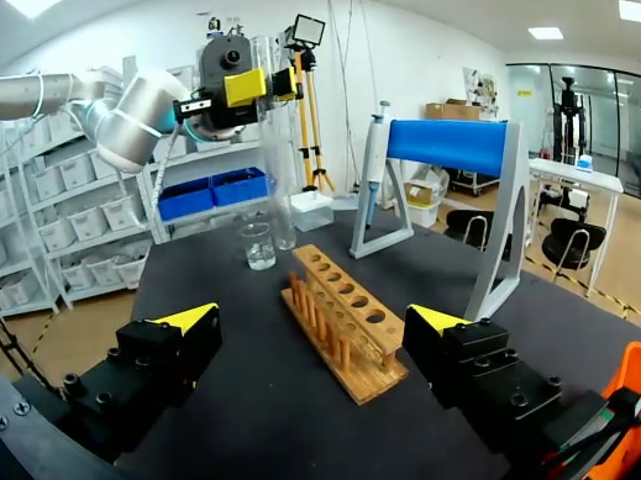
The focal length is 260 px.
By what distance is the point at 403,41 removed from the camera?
2535 millimetres

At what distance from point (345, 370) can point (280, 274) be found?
0.902 feet

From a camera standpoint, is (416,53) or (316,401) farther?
(416,53)

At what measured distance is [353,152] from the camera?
2.774 m

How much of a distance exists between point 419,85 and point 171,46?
3020 millimetres

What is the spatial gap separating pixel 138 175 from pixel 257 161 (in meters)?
1.171

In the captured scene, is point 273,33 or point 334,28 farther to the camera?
point 334,28

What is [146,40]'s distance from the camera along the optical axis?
1414mm

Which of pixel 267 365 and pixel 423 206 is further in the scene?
pixel 423 206

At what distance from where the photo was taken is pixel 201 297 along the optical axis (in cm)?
45.8

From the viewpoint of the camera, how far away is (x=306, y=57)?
1.672 m

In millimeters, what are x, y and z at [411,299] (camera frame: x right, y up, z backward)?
(147, -98, -396)

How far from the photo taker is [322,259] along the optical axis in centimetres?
37.7

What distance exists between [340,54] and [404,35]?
1.163 m

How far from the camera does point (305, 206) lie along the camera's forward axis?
670 millimetres

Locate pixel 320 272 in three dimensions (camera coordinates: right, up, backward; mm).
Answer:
(0, -46, -369)

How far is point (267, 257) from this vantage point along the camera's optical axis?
527 millimetres
